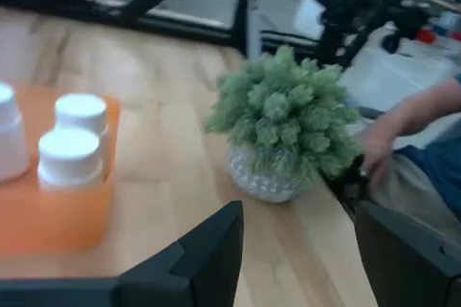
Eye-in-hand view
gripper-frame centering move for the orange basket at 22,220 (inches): 7.2 to the left; 2.2 down
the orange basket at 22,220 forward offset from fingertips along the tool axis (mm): 87
